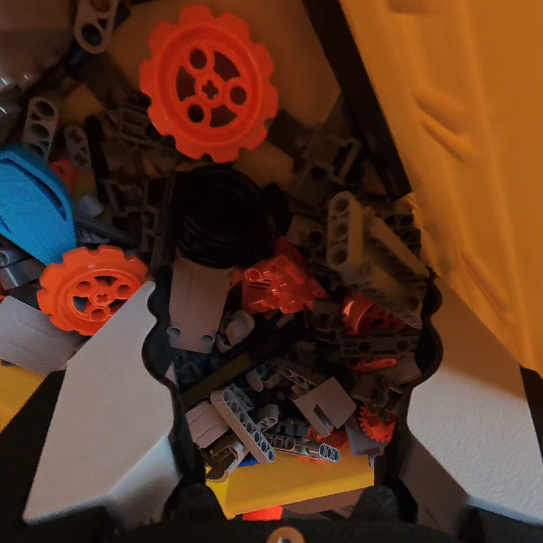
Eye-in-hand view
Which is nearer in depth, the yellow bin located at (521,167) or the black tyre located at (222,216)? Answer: the yellow bin
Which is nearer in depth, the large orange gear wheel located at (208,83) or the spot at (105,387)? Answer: the spot at (105,387)
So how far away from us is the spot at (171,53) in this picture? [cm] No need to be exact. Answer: 11 cm
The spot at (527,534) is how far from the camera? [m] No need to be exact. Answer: 0.05 m
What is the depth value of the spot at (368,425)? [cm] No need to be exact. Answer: 17 cm
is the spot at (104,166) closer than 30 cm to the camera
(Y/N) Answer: Y
